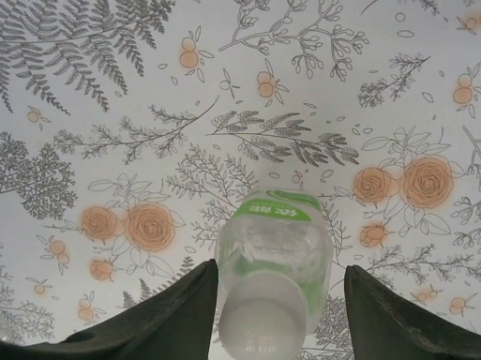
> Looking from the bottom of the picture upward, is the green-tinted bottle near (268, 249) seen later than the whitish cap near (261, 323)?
Yes
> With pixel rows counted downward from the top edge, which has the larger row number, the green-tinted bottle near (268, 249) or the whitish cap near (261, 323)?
The whitish cap
